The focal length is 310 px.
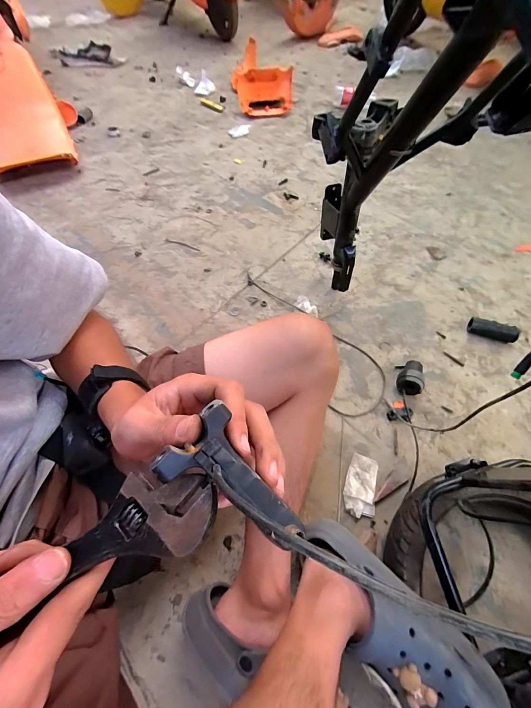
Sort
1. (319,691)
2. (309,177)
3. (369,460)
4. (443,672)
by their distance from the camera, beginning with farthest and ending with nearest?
1. (309,177)
2. (369,460)
3. (443,672)
4. (319,691)

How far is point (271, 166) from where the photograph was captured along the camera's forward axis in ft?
3.508

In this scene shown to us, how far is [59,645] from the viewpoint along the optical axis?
14.8cm

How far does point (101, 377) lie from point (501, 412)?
74.0cm

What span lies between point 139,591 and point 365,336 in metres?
0.658

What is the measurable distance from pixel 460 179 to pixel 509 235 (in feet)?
1.095

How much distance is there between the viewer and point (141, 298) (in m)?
0.793

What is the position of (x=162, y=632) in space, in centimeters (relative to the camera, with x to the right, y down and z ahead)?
(-15.2, 41.2, 44.7)

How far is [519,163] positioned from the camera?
118.4 centimetres

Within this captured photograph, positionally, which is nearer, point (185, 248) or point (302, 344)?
point (302, 344)

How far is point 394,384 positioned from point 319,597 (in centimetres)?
42.8

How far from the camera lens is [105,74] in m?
1.356

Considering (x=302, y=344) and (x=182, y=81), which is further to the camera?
(x=182, y=81)

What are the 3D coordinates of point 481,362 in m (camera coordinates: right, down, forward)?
(0.482, 0.020, 0.693)

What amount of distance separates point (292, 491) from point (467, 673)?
0.258 metres

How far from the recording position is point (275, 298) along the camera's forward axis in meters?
0.791

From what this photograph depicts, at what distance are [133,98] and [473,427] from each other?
1.687 meters

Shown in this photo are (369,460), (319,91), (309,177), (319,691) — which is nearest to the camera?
(319,691)

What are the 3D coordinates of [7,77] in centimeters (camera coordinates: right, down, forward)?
(-86.8, -92.8, 104.2)

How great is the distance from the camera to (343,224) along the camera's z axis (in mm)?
671

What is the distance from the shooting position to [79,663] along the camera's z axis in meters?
0.254

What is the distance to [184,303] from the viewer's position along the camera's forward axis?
31.18 inches

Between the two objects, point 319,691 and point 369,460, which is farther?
point 369,460
